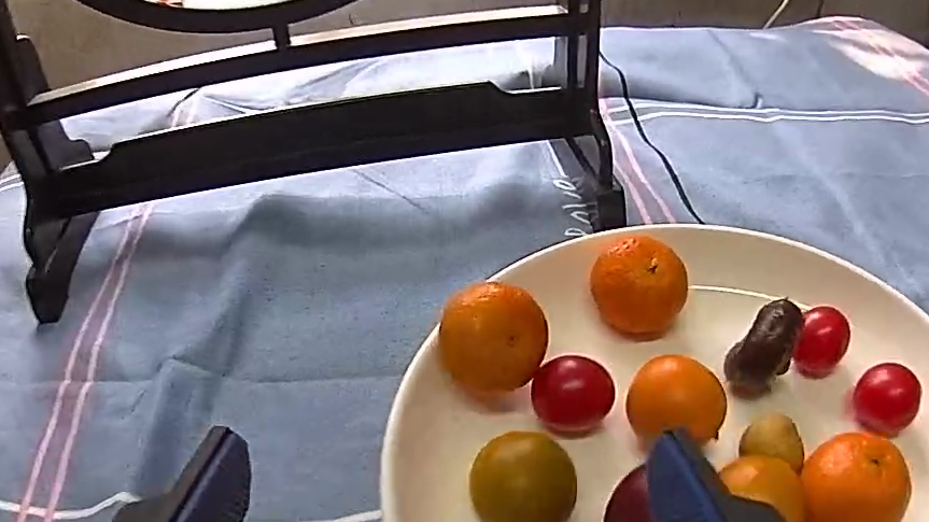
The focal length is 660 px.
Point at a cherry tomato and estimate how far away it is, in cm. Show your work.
Pixel: (573, 390)
Edges: (531, 395), (614, 395)
Apparent span = 614 - 531 = 83 px
Real span: about 3.2 cm
Depth = focal length * real span / apparent span = 660 * 3.2 / 83 = 25.4 cm
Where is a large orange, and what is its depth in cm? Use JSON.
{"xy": [854, 477], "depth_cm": 18.6}
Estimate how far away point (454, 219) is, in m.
0.390
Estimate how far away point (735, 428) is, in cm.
25.0
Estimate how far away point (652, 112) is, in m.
0.469
